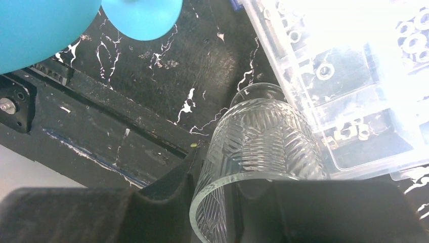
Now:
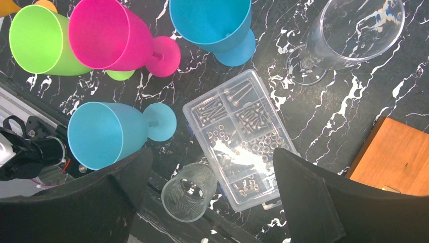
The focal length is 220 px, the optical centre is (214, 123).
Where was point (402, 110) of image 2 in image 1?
out of view
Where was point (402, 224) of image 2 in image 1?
on the gripper
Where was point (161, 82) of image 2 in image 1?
out of view
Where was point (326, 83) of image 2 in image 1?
out of view
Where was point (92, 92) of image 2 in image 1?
out of view
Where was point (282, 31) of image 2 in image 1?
out of view
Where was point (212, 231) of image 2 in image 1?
hidden
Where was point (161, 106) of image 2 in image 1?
out of view
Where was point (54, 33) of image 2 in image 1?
out of view
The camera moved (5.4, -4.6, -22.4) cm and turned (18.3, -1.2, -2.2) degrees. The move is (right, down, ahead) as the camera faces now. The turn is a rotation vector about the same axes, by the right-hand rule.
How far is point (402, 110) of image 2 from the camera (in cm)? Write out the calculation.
Match in image 1: out of view, so can't triangulate
Depth by eye ≈ 33.2 cm
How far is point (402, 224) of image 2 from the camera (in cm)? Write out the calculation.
Match in image 1: it moves with the camera, so can't triangulate
Depth by eye ≈ 5.1 cm
